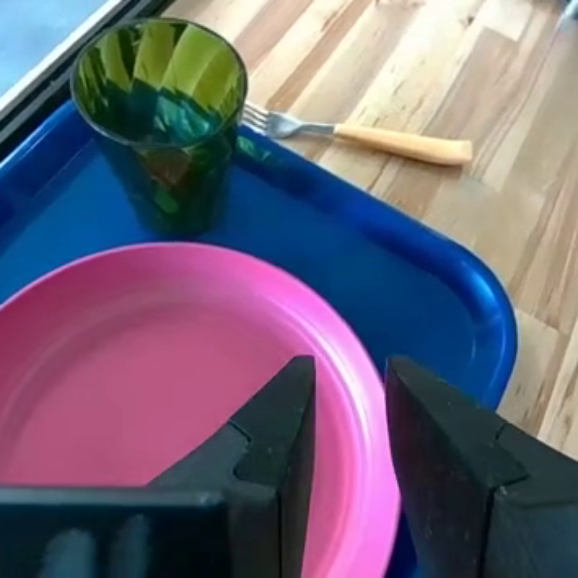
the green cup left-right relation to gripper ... Left
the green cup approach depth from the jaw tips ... 10.2 inches
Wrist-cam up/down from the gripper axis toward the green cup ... Up
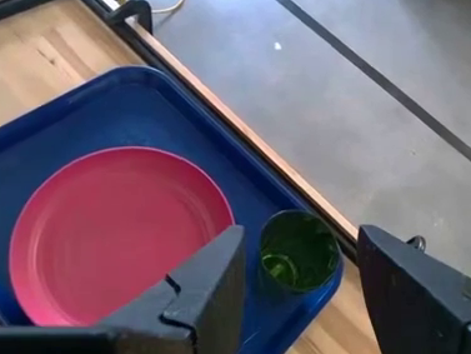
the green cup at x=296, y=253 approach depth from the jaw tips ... 12.4 inches
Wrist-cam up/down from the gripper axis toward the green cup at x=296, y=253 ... Down
